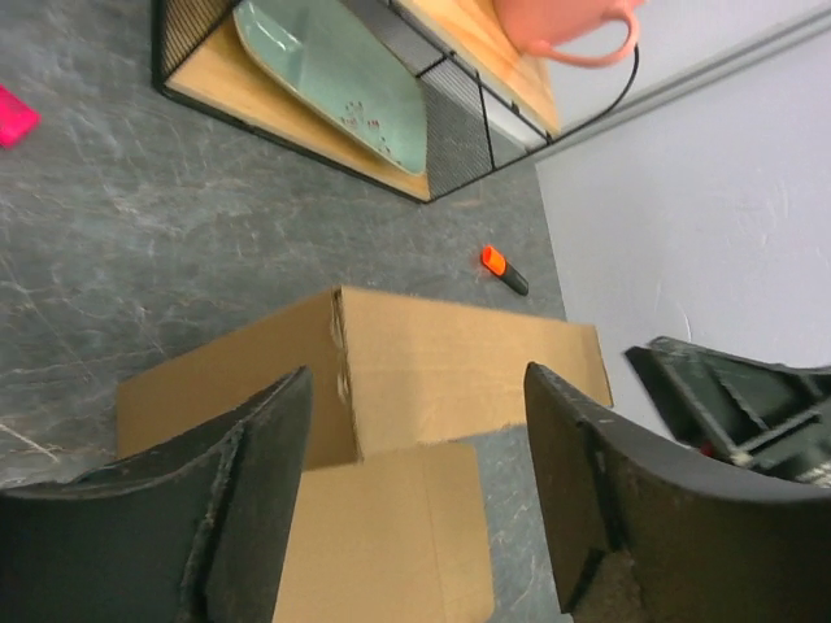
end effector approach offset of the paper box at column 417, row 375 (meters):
0.027
